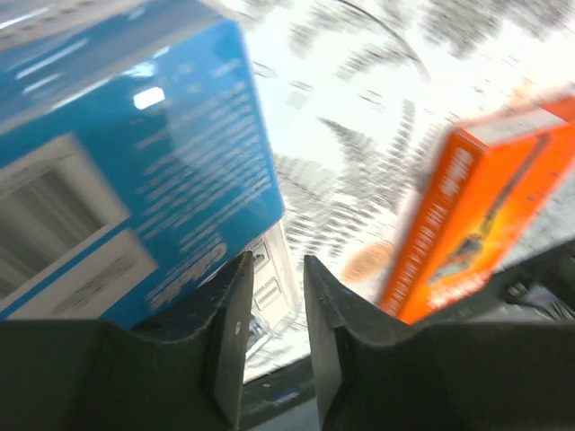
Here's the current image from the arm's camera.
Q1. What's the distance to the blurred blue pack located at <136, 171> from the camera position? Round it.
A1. 8 centimetres

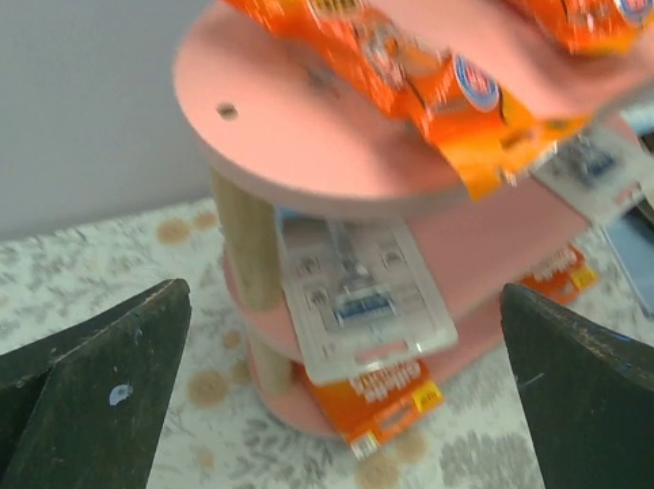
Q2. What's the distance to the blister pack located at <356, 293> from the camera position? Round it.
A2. 36 centimetres

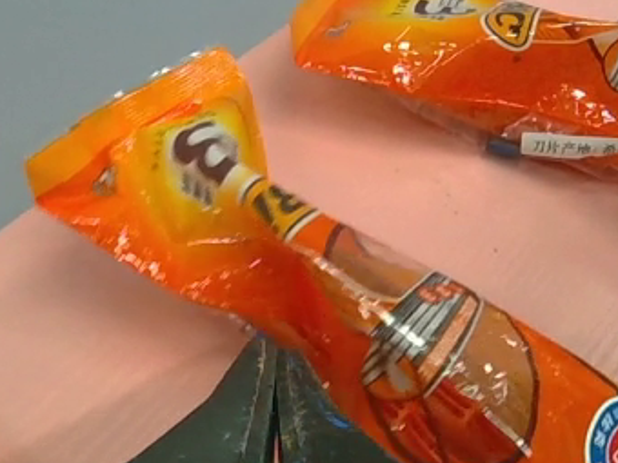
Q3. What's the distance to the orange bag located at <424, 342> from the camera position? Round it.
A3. 13 centimetres

